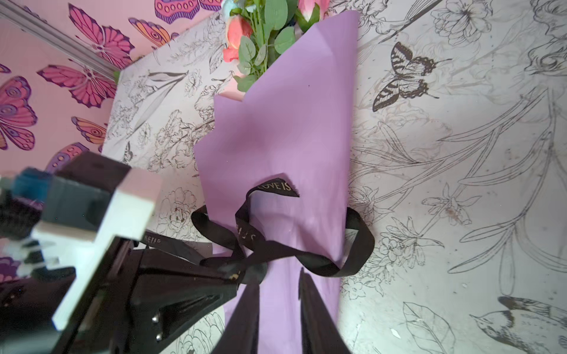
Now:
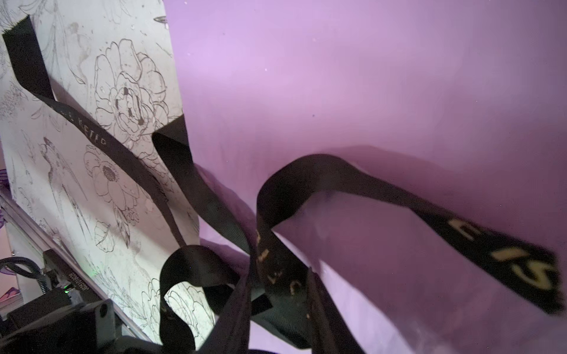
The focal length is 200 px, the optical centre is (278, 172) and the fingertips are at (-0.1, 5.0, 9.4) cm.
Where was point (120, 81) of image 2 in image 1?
[174, 205]
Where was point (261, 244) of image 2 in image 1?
[239, 227]
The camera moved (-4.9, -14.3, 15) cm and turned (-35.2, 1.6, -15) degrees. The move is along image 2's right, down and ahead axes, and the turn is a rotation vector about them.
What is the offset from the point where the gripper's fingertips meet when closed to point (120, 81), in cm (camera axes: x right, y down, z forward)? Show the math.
In image 1: (174, 205)
Lens distortion: small
Without the rotation = (174, 205) rotated by (35.2, -1.6, 15) degrees = (163, 40)
Parallax in x = 163 - 120 = 43 px
Pixels from centre = 163 - 278 = -115 px
Depth = (focal length * move right - pixels from centre * move ahead) / parallax = (200 * (-4.9) - (-115) * 15) / 43 = (-980 - (-1725)) / 43 = 745 / 43 = 17.3 cm
Right of the camera ≈ -13.7 cm
Down from the camera ≈ -7.4 cm
From the fingertips = (right, down, depth) - fingertips = (-13.7, -7.4, 17.3) - (-0.1, 5.0, 9.4) = (-13.6, -12.4, 7.9) cm
If I closed now, would that point be between the fingertips? no
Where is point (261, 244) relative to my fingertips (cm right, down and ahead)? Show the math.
In image 1: (239, 227)
Lens distortion: small
Without the rotation = (239, 227) rotated by (35.2, -1.6, 15) degrees = (235, 87)
Parallax in y = 87 - 244 = -157 px
Pixels from centre = 87 - 172 = -85 px
Depth = (focal length * move down - pixels from centre * move ahead) / parallax = (200 * (-14.3) - (-85) * 15) / (-157) = (-2860 - (-1275)) / (-157) = -1585 / (-157) = 10.1 cm
Right of the camera ≈ -0.8 cm
Down from the camera ≈ 3.4 cm
From the fingertips = (right, down, depth) - fingertips = (-0.8, 3.4, 10.1) - (-0.1, 5.0, 9.4) = (-0.7, -1.6, 0.7) cm
If I closed now, would that point be between the fingertips? maybe
